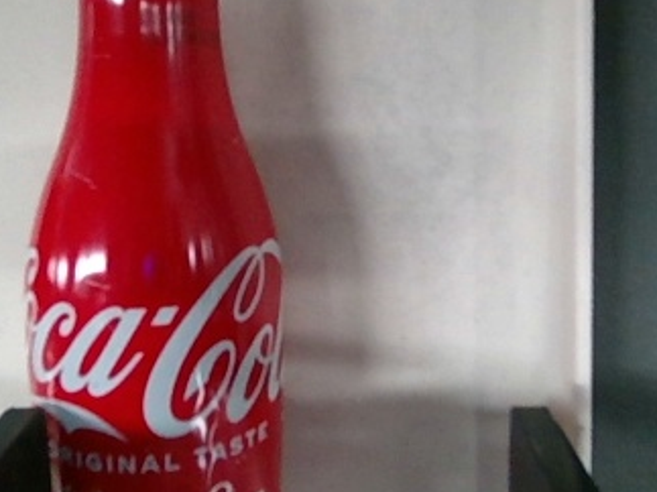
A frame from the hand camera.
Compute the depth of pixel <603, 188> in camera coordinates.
About 16.8 centimetres from the camera.
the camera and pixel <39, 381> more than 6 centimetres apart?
Yes.
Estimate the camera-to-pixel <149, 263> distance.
That's 13.6 centimetres.
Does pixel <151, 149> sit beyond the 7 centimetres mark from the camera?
Yes.
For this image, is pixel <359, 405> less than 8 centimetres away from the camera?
No.
